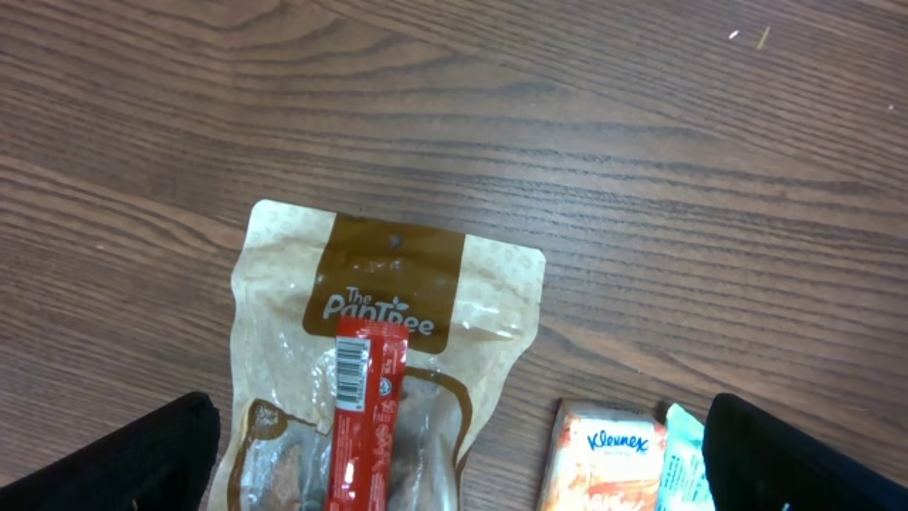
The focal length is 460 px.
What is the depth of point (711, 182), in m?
0.249
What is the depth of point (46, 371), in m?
0.241
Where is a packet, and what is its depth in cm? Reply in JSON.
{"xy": [606, 449], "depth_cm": 22.3}
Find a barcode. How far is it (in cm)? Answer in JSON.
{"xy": [351, 347], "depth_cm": 21.2}
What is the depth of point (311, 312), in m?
0.220
